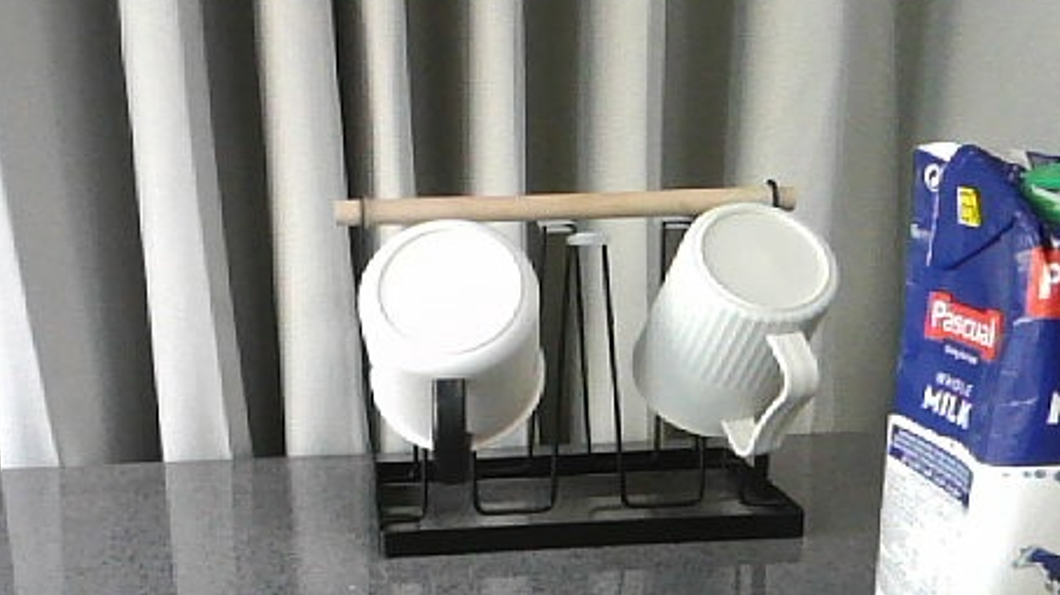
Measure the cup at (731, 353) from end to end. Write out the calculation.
Actual size ≈ 11.6 cm
Opposite edges: (696, 433), (792, 218)
Size in pixels = √((792 − 696)² + (433 − 218)²) = 235 px
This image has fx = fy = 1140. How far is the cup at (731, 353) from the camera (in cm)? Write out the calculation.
Depth = focal length × actual size / size in pixels = 1140 × 11.6 / 235 = 56.3 cm
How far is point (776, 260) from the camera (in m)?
0.548
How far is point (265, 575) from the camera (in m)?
0.562
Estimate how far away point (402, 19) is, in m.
0.694
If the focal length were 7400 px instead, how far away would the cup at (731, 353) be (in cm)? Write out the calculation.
Depth = focal length × actual size / size in pixels = 7400 × 11.6 / 235 = 365.3 cm
